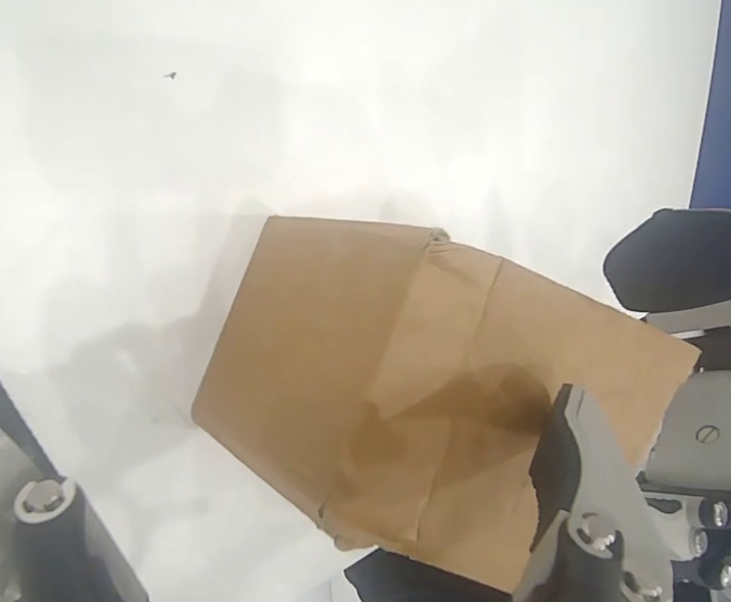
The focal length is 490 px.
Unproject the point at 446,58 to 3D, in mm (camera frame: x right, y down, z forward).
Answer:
(34, -103, 224)

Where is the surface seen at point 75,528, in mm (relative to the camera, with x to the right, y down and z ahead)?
(-46, 35, 68)

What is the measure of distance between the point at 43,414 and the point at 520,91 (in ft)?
0.83

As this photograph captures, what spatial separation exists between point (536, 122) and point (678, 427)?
0.17 m

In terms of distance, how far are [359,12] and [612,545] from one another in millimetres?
188

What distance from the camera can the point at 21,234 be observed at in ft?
0.42

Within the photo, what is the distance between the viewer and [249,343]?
157mm

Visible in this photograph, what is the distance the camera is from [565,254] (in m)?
0.32

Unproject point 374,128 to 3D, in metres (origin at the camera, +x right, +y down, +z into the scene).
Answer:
(0.003, -0.068, 0.204)

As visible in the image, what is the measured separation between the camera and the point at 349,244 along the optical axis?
0.455 feet

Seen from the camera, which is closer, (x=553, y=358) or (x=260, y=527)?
(x=553, y=358)

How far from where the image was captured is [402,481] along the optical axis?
12.2 cm

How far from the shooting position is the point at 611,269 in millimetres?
227

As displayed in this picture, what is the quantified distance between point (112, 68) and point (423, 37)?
12.7 cm

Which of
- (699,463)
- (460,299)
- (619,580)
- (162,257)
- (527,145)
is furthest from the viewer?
(527,145)

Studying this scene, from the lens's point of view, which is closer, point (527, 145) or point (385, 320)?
point (385, 320)

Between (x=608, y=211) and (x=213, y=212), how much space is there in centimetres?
28.5

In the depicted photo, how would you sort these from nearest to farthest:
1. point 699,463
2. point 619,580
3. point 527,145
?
point 619,580 → point 699,463 → point 527,145

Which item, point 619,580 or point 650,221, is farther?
point 650,221

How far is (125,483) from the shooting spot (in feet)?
0.51

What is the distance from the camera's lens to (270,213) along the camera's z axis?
0.18 meters

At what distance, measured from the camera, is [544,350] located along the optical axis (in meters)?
0.12

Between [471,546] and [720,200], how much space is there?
539mm
